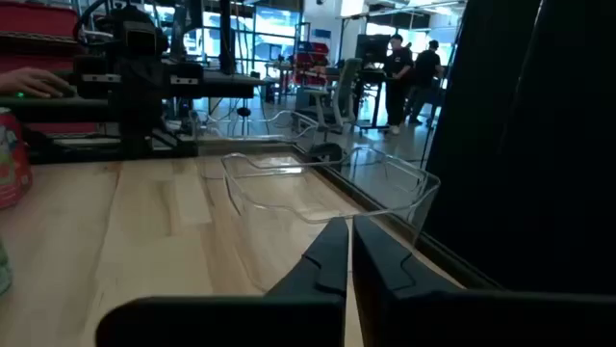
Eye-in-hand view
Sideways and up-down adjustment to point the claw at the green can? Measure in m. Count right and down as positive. (-0.303, 0.133)
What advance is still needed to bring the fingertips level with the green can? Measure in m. 0.150
